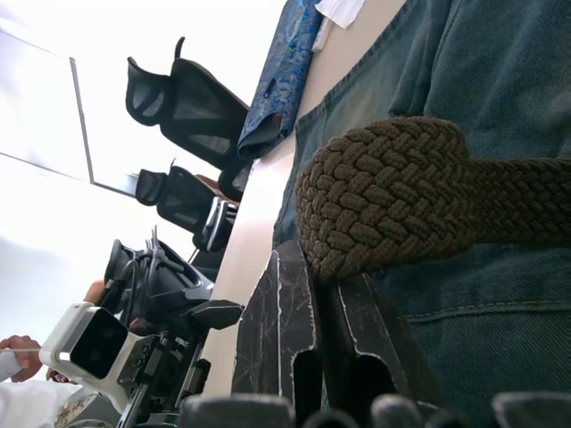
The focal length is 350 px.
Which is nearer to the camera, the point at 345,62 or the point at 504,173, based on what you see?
the point at 504,173

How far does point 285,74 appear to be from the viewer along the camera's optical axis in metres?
0.61

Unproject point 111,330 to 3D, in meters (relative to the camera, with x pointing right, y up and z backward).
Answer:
(-0.127, -0.085, -0.253)

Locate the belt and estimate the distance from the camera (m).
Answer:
(384,191), 0.072 m

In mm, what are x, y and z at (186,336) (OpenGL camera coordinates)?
(-79, -99, -278)

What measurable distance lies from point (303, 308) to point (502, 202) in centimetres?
6.7

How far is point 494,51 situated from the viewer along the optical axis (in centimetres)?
18.9

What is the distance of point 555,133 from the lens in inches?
5.65

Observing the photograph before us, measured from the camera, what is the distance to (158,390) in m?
0.25

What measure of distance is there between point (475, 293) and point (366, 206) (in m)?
0.10

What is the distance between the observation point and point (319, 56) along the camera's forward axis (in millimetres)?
556

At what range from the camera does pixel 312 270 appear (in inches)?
2.90

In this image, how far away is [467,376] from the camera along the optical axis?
132 millimetres

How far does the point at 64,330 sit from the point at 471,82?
0.964ft

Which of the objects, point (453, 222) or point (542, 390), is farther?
point (542, 390)

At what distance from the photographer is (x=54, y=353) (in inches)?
8.84

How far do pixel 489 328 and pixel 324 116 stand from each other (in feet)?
1.13

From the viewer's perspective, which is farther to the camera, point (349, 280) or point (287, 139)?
point (287, 139)
